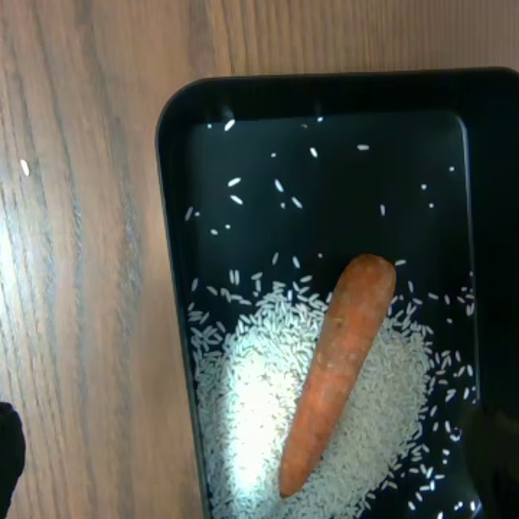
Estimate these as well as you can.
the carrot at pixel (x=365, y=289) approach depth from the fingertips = 12.3 centimeters
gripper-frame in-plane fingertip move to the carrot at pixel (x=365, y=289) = 6.1 centimeters right, then 3.8 centimeters down
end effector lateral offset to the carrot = 6.1 centimeters right
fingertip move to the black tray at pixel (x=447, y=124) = 11.6 centimeters right, then 2.6 centimeters up, then 19.2 centimeters forward
